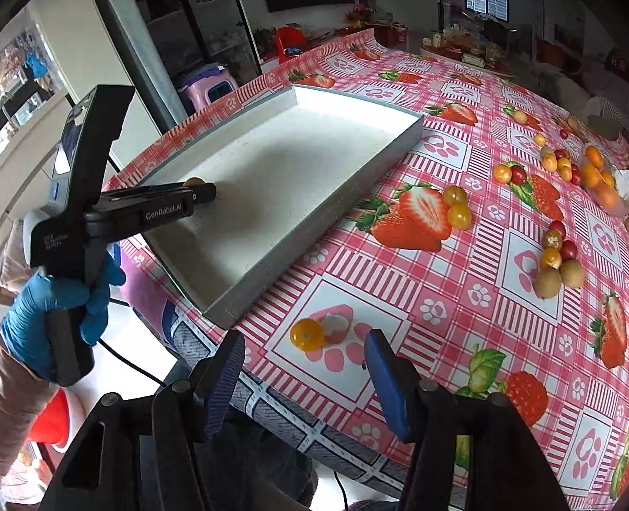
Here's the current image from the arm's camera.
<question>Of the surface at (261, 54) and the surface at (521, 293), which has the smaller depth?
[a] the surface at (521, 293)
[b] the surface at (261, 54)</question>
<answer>a</answer>
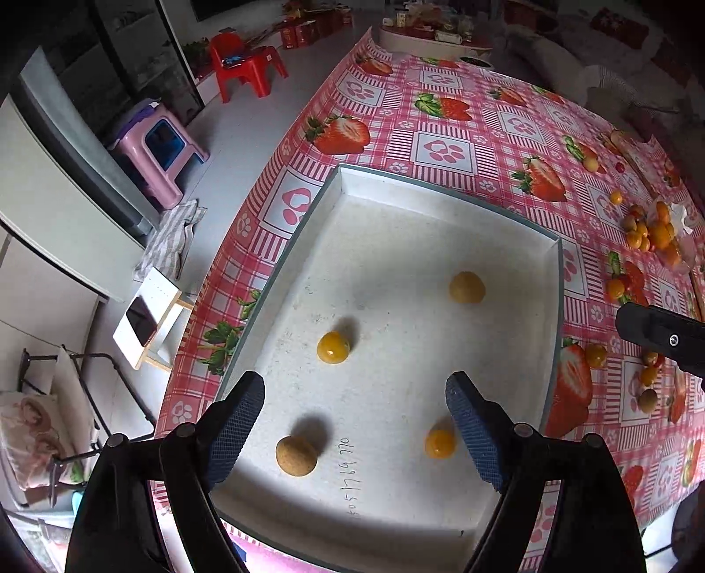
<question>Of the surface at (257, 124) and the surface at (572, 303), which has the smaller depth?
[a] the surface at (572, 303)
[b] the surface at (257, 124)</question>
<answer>a</answer>
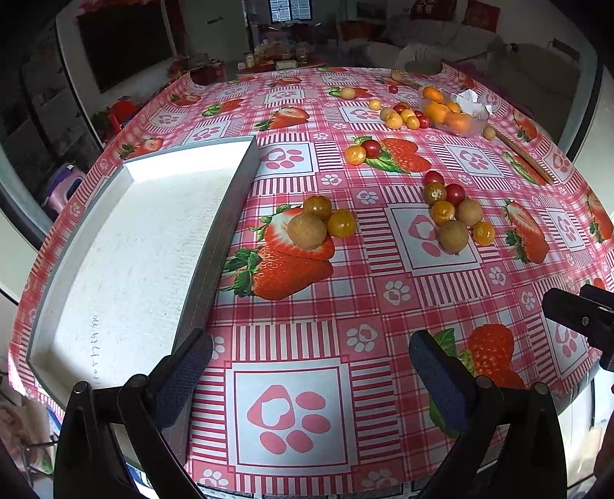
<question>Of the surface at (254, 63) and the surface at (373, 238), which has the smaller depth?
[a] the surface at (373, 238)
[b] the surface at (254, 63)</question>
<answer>a</answer>
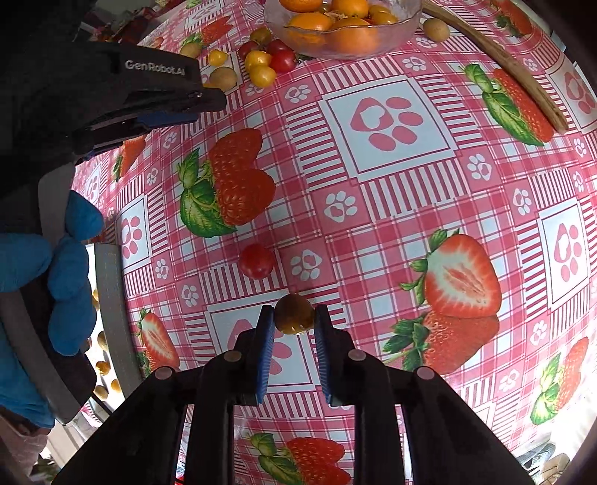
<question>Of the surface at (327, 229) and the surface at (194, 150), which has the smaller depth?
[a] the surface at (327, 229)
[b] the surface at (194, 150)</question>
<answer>a</answer>
